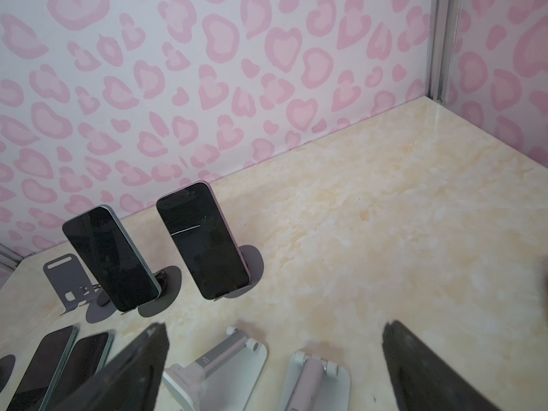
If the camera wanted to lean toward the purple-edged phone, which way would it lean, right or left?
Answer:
left
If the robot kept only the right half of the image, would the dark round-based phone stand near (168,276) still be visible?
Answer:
no
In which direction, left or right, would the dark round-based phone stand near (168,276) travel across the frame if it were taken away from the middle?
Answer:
left
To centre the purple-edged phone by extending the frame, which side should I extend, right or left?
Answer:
left
